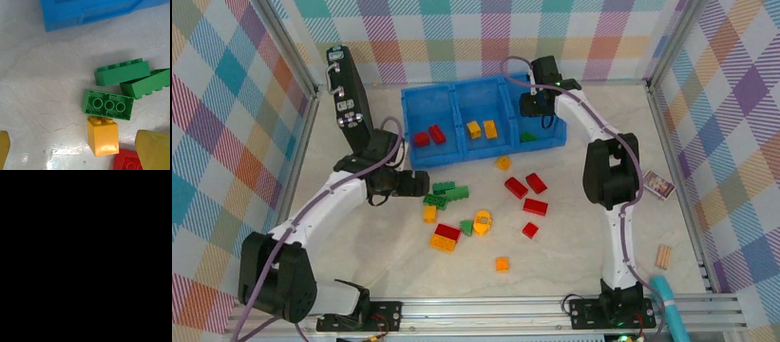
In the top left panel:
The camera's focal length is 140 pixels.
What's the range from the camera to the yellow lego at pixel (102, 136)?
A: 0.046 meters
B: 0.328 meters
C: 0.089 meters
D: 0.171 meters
D

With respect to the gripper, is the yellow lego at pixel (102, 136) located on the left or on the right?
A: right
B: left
A

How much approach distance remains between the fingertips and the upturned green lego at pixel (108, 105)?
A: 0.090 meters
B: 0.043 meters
A

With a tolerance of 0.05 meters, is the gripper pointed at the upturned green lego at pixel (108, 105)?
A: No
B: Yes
A

